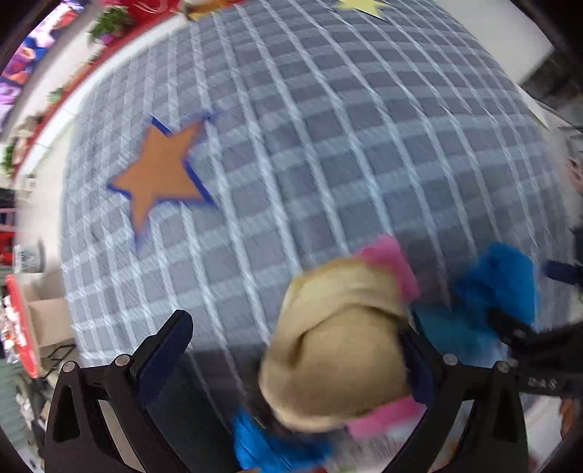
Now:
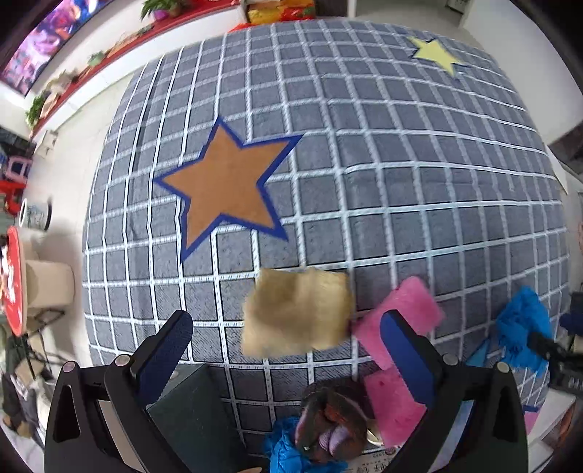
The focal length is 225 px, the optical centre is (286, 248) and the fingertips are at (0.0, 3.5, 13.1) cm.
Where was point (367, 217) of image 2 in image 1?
[288, 159]
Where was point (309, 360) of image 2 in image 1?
[262, 329]
